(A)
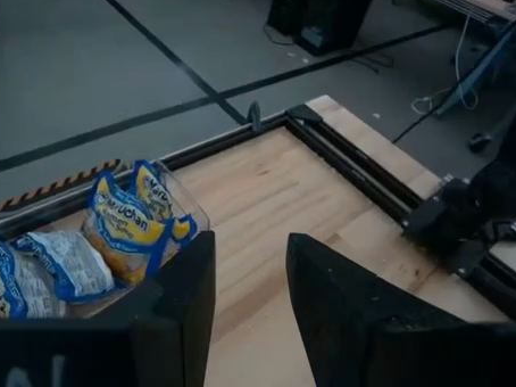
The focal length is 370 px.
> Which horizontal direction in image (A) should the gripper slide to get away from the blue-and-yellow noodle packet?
right
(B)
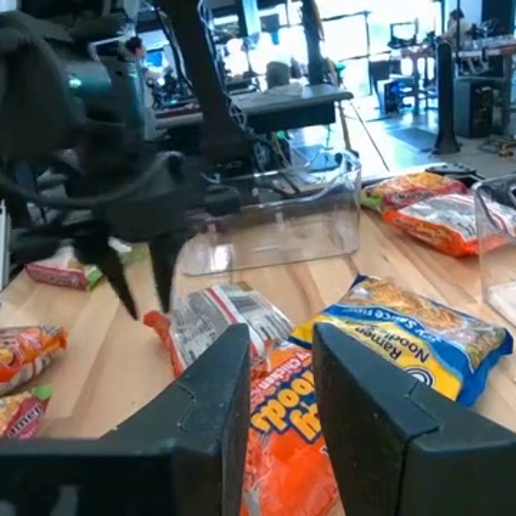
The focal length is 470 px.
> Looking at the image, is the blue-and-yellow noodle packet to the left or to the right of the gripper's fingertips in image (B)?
right
